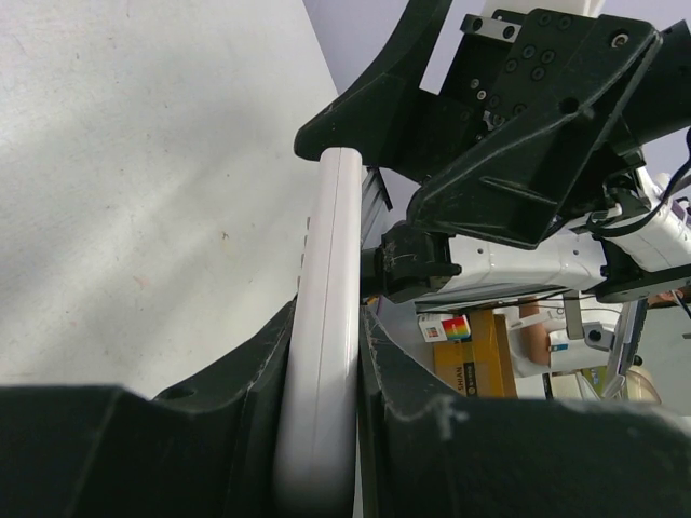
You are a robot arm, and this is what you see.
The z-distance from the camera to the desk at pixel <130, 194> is 294 millimeters.
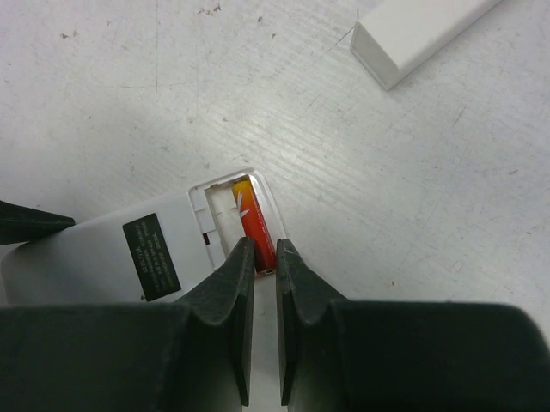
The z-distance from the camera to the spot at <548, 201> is 154 millimeters.
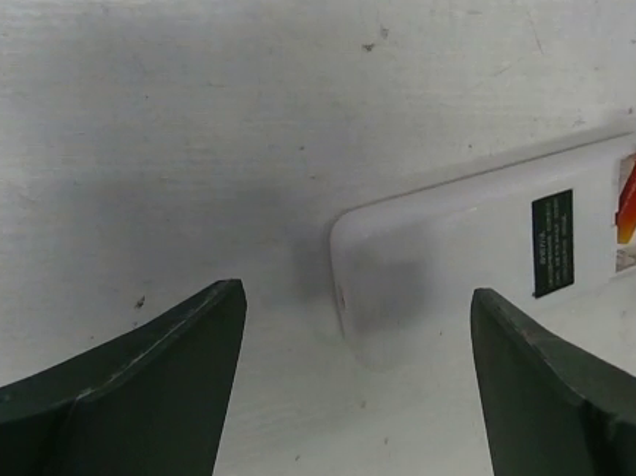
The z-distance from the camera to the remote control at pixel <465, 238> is 176 millimeters.
